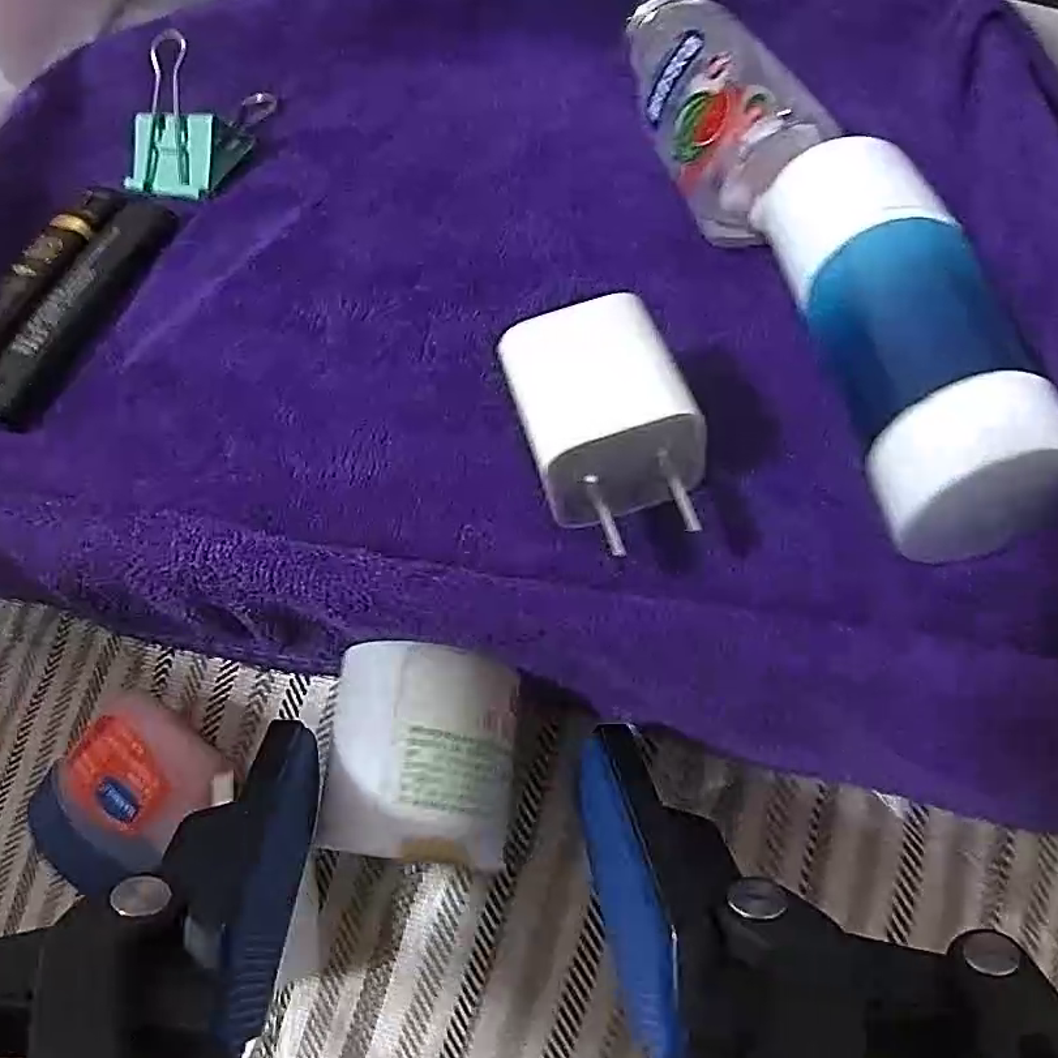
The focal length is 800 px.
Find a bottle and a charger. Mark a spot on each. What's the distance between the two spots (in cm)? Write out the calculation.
Bottle: pixel (972, 445), depth ≈ 9.6 cm
Charger: pixel (617, 433), depth ≈ 11.9 cm
Difference in the image plane ≈ 4.8 cm
Depth difference = 11.9 - 9.6 = 2.3 cm
Straight-line distance = √(difference in the image plane² + depth difference²) = √(4.8² + 2.3²) = 5.3 cm
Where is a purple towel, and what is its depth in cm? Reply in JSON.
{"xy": [285, 462], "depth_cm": 16.6}
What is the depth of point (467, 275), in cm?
17.8
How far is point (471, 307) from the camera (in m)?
0.17
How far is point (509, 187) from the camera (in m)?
0.19
